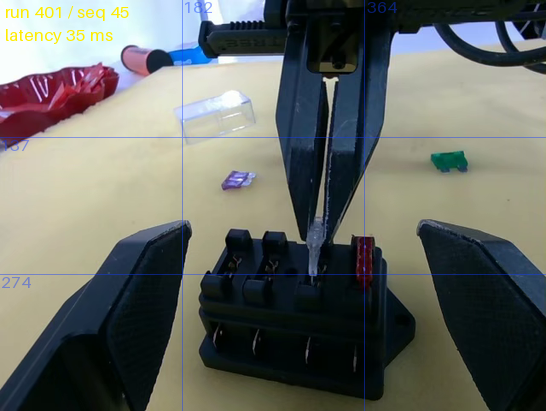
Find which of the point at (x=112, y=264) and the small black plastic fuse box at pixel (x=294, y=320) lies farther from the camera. The small black plastic fuse box at pixel (x=294, y=320).
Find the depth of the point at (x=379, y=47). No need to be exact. 11 centimetres.
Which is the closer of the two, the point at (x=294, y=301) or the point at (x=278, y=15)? The point at (x=294, y=301).
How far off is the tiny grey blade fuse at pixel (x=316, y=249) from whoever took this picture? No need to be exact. 12 centimetres.
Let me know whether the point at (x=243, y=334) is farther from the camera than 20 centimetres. No.
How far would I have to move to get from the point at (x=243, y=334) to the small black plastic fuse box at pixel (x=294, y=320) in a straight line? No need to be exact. 2 centimetres.
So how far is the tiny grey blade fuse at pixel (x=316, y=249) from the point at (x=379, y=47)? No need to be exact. 7 centimetres.
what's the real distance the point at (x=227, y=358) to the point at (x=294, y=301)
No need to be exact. 4 centimetres.
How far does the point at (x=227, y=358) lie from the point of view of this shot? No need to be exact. 12 centimetres.
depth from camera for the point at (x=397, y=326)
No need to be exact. 12 centimetres.
